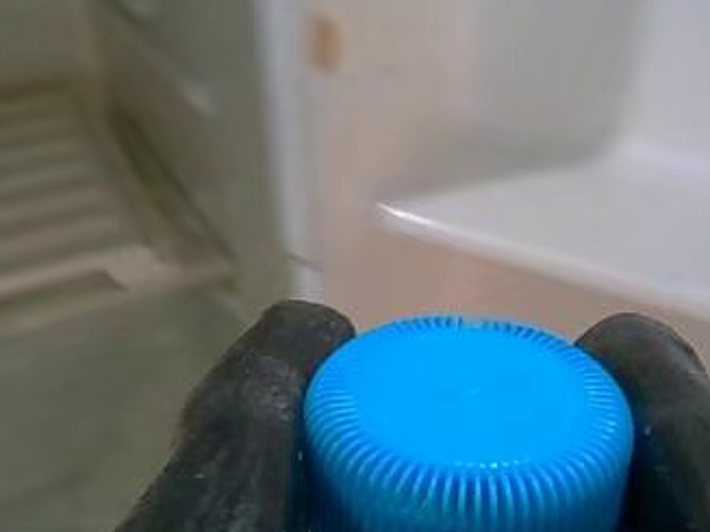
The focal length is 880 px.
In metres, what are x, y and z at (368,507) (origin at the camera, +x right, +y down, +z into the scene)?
(0.001, 0.020, 0.070)

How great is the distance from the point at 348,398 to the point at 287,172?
207 millimetres

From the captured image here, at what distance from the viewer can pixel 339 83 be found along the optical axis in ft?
0.916

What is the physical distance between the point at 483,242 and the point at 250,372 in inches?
7.32

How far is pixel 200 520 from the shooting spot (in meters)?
0.063

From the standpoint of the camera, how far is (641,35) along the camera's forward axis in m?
0.270

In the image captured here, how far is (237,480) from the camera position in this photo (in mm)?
67

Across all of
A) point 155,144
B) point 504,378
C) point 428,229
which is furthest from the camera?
point 155,144

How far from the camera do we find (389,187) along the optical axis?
0.910 feet

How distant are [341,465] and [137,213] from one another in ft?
1.538

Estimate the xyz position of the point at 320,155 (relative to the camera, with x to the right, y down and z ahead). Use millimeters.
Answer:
(-10, -34, 278)

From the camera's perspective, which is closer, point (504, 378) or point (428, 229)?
point (504, 378)

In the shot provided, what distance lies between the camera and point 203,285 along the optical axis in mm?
529

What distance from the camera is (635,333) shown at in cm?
8.7

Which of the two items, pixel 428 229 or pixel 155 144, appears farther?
pixel 155 144

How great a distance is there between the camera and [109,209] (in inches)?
20.65

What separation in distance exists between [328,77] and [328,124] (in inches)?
0.57

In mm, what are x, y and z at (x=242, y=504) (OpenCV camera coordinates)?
(-8, 18, 65)

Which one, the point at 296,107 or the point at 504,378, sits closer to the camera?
the point at 504,378

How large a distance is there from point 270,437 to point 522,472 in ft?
0.068

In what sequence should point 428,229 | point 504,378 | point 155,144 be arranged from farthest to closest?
point 155,144 → point 428,229 → point 504,378

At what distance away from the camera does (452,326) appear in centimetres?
8.8
